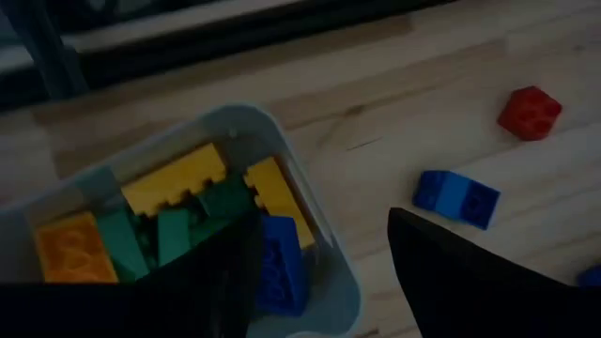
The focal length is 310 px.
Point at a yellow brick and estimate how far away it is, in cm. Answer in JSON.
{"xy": [264, 177], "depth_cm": 19.7}
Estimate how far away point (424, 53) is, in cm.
24.6
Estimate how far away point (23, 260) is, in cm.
20.6
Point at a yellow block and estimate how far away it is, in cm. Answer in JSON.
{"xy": [160, 189], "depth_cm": 19.1}
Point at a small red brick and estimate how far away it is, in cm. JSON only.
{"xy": [531, 113], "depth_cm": 23.6}
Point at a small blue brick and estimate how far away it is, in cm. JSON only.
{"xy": [452, 195], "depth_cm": 21.6}
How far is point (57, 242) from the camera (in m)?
0.185
